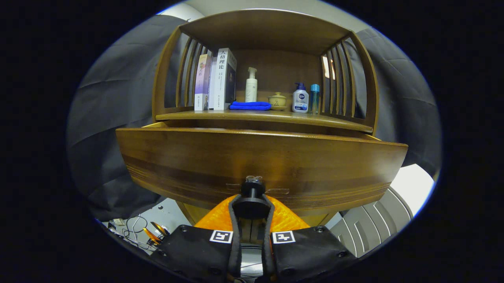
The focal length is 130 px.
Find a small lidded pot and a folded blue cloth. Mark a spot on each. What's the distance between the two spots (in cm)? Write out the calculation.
Small lidded pot: at (277, 99), depth: about 45.5 cm
Folded blue cloth: at (250, 105), depth: about 41.2 cm
Offset across the image: about 11.0 cm
Depth offset = 45.5 - 41.2 = 4.3 cm
Total distance = sqrt(offset across the image^2 + depth offset^2) = sqrt(11.0^2 + 4.3^2) = 11.8 cm
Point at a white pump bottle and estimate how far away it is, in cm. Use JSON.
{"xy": [251, 84], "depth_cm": 43.5}
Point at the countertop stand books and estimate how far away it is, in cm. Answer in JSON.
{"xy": [216, 80], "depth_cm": 35.6}
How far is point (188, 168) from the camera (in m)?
0.156
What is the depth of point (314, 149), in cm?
13.7
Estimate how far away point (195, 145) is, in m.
0.145
